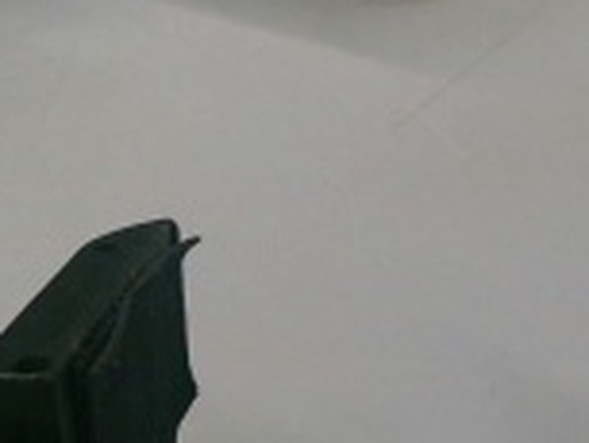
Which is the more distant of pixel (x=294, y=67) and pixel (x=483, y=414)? My answer is pixel (x=294, y=67).
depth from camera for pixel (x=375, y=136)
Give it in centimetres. Somewhere near 25.2 centimeters.
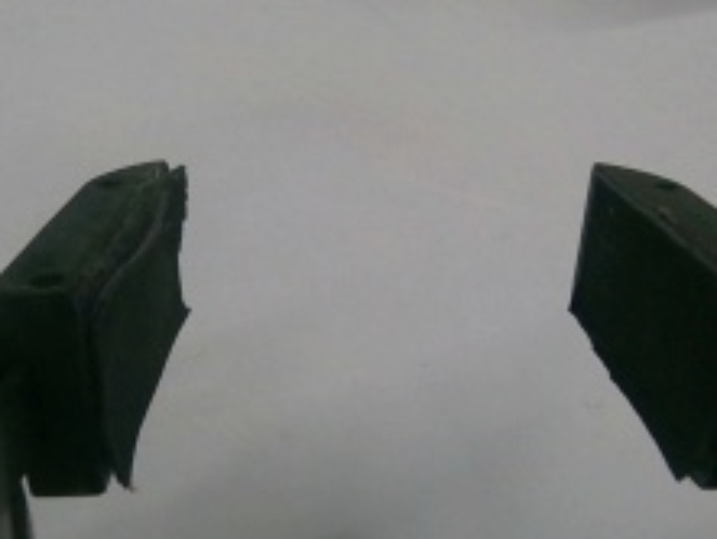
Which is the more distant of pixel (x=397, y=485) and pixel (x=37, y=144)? My answer is pixel (x=37, y=144).
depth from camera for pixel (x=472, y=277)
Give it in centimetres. Somewhere near 18.2 centimeters.
